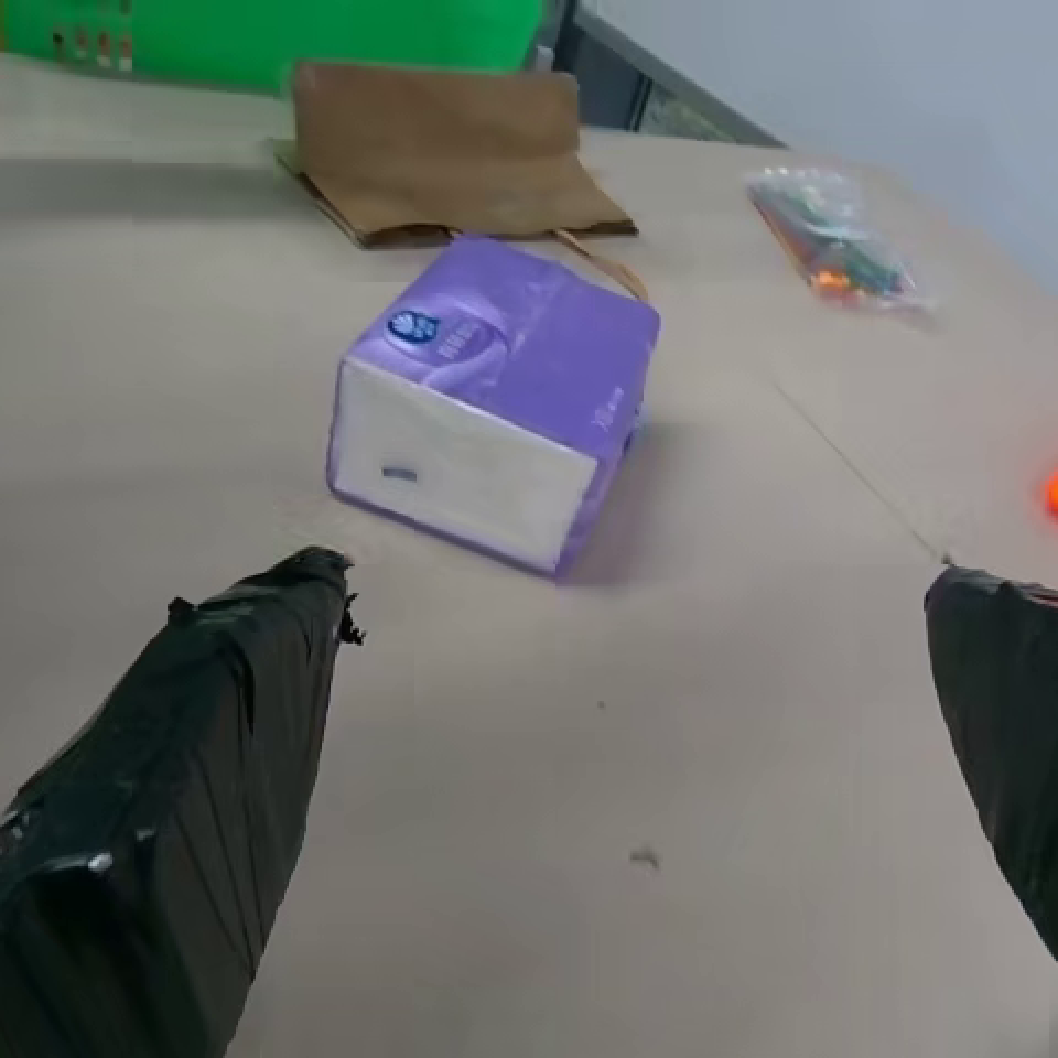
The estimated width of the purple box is 9.0 cm.
